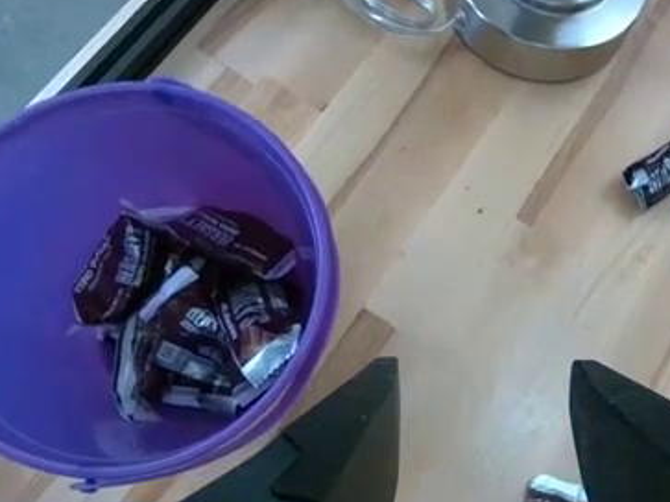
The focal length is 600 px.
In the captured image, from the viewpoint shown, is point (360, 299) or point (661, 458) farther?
point (360, 299)

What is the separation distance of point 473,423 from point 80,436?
188 millimetres

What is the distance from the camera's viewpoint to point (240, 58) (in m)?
0.38

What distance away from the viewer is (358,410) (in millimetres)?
82

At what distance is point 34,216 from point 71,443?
99mm

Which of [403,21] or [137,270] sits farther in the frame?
[403,21]

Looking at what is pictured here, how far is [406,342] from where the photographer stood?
1.084 feet

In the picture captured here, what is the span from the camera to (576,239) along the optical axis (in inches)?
13.45

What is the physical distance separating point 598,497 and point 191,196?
264 mm

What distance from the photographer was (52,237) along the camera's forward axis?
0.952 ft

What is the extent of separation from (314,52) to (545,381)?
0.24m

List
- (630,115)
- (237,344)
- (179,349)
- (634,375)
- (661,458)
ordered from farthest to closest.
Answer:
(630,115) → (634,375) → (179,349) → (237,344) → (661,458)

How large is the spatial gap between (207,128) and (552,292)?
206 millimetres

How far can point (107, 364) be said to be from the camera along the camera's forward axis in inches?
12.26

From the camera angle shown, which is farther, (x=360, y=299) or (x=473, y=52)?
(x=473, y=52)

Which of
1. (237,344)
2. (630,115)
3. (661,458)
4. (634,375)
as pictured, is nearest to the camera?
(661,458)

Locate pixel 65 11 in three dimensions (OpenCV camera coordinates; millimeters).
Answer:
(-553, -499, 1379)

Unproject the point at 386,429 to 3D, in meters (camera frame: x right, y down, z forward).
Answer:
(0.008, 0.026, 0.085)

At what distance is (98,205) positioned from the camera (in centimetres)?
30.2

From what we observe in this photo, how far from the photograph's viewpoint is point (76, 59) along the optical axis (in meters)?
0.38

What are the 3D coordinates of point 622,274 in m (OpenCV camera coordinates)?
(0.172, 0.013, 0.334)

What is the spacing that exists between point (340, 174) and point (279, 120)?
0.162 ft

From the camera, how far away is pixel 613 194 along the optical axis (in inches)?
13.71
